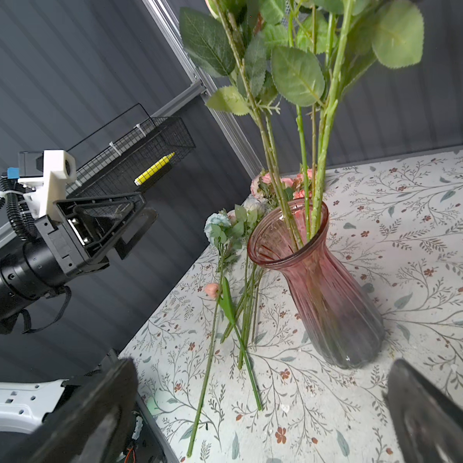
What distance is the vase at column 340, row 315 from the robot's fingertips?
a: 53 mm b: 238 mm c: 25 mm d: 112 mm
b
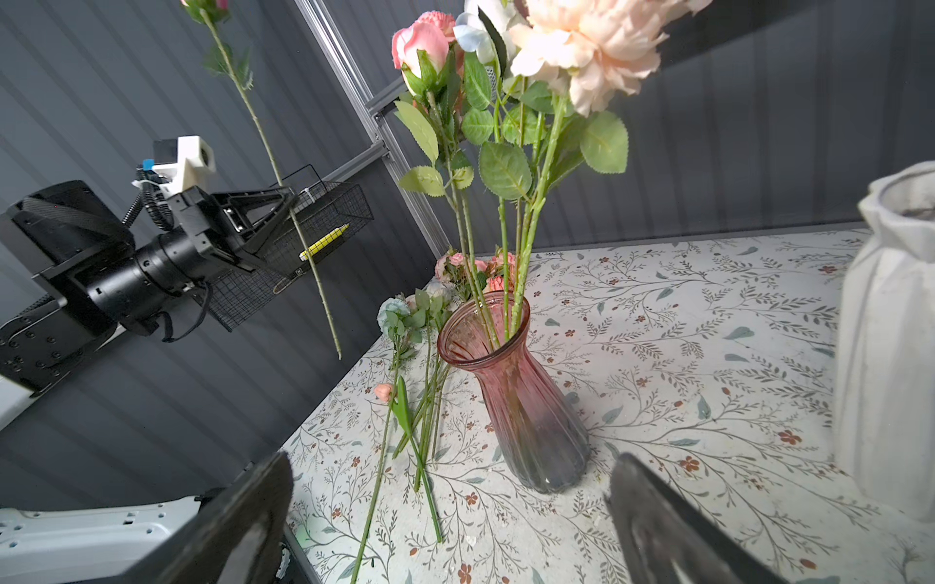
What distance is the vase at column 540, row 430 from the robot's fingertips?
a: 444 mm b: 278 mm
b
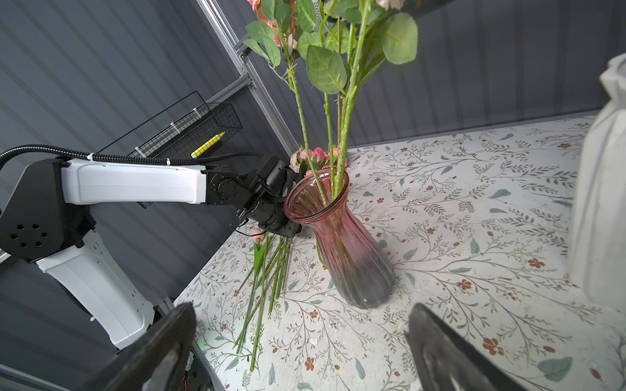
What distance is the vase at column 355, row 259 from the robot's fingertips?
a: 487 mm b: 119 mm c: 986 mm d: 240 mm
d
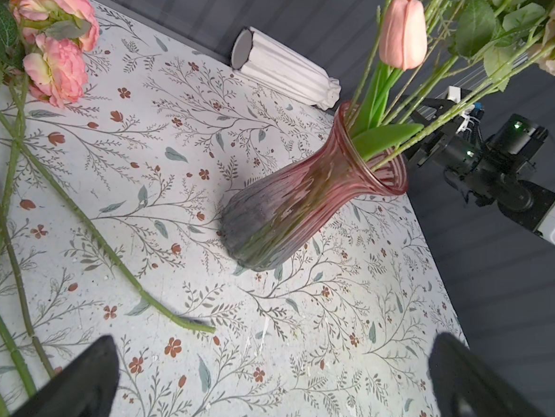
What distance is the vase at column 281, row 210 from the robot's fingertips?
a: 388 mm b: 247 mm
b
